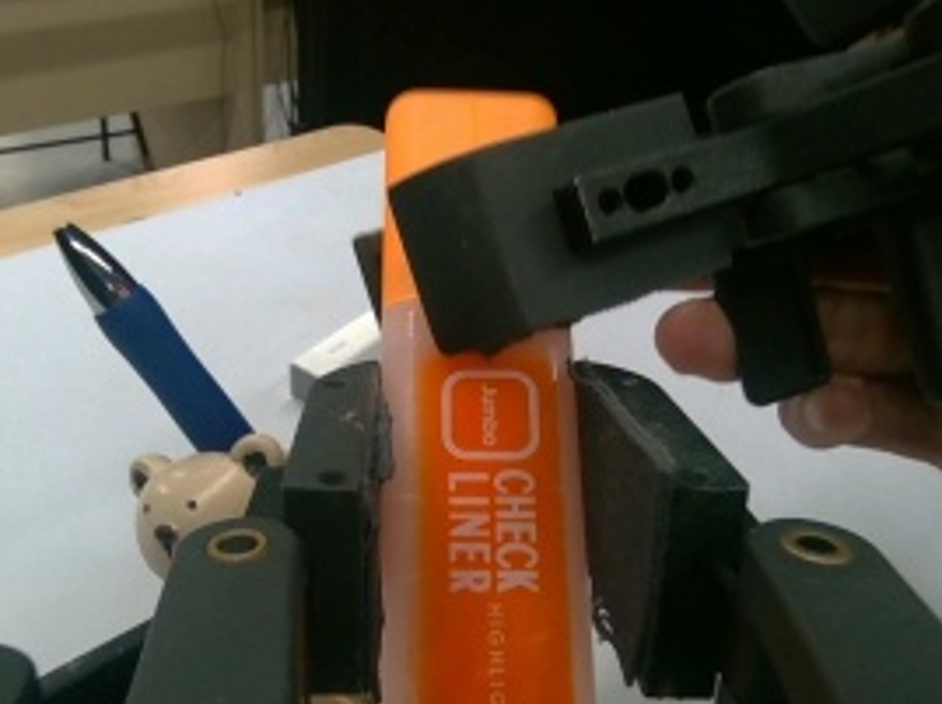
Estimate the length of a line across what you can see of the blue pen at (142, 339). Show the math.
Actual span ≈ 1.1 cm
Edges: (123, 354), (171, 319)
Span in pixels = √((171 − 123)² + (354 − 319)²) = 59 px
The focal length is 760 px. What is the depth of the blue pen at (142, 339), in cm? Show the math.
Distance from the camera = focal length × actual span ÷ span in pixels = 760 × 1.1 ÷ 59 = 14.2 cm
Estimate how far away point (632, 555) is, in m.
0.08
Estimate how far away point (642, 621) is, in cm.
7.5
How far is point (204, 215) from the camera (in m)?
0.45
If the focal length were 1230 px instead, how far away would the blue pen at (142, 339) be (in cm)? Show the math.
Distance from the camera = focal length × actual span ÷ span in pixels = 1230 × 1.1 ÷ 59 = 22.9 cm
